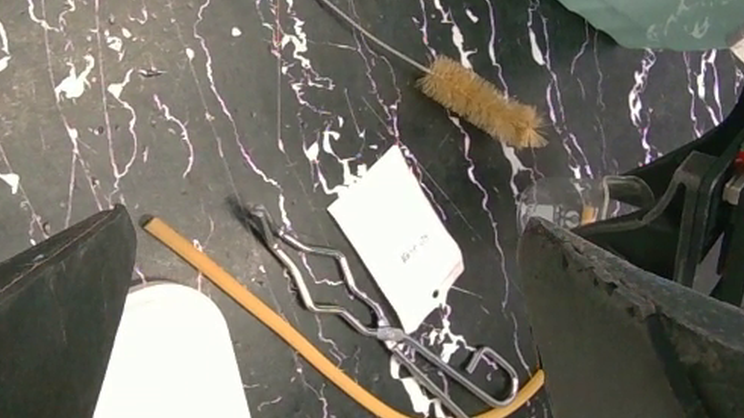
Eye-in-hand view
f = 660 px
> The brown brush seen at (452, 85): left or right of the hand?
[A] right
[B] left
[A] right
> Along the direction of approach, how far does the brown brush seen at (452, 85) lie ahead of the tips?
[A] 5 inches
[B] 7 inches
[B] 7 inches
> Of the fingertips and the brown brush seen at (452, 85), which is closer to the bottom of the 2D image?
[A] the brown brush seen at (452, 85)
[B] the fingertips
[B] the fingertips
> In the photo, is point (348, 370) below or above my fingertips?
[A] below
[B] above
[A] below
